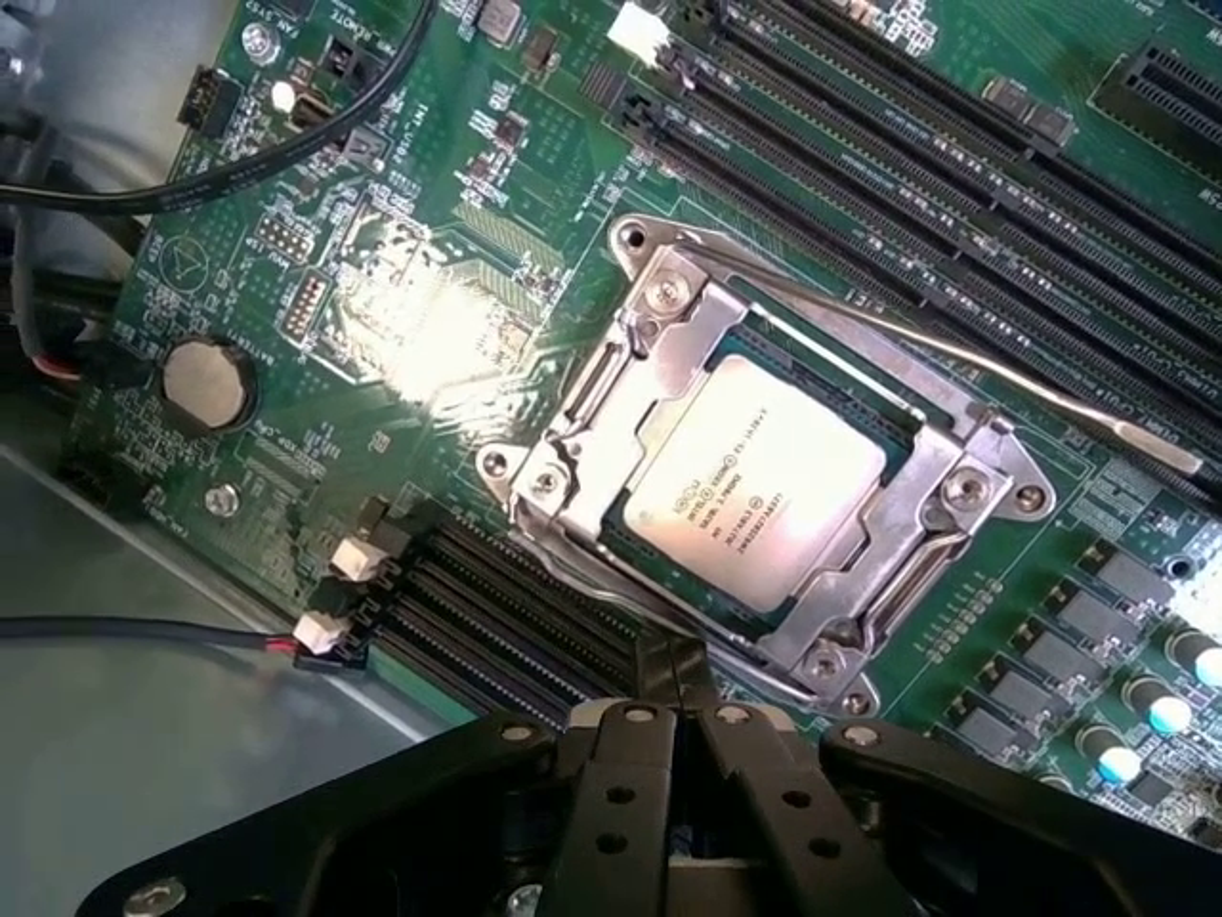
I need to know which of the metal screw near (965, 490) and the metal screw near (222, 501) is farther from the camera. metal screw near (222, 501)
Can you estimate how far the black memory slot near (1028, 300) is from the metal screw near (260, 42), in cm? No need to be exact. 16
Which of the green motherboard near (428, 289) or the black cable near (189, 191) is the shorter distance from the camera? black cable
